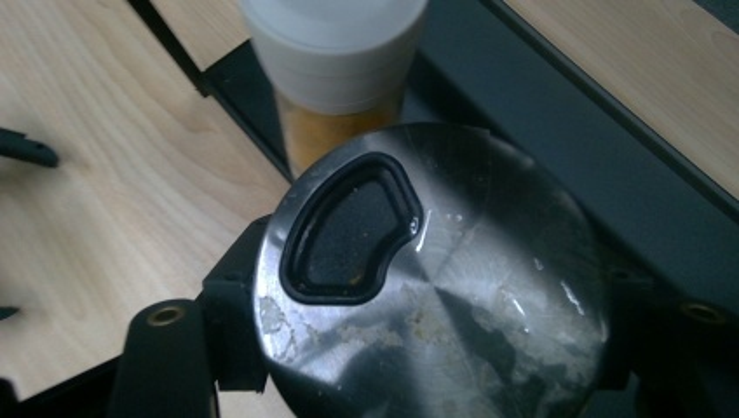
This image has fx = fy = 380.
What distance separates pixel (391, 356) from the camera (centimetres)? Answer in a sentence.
In camera coordinates, pixel (391, 356) has a depth of 6.5 centimeters.
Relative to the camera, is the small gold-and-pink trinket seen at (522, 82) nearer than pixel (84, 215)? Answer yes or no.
I can't find the small gold-and-pink trinket in this picture.
